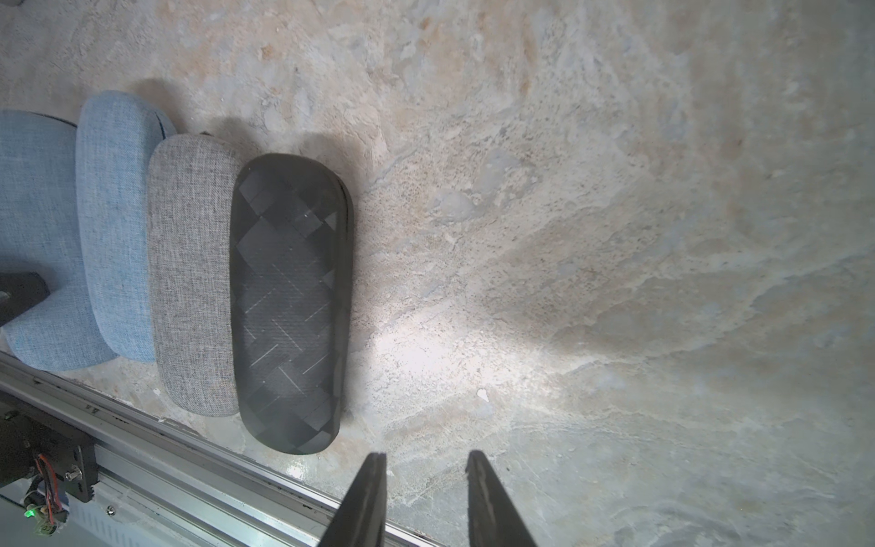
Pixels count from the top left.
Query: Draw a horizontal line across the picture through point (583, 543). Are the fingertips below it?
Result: no
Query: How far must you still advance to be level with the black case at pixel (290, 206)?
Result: 8.6 cm
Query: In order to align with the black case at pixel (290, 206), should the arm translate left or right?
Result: left
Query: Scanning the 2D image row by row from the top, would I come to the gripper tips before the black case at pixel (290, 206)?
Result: no
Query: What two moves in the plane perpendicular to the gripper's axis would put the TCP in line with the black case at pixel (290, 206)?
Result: left: 6.7 cm, up: 5.4 cm
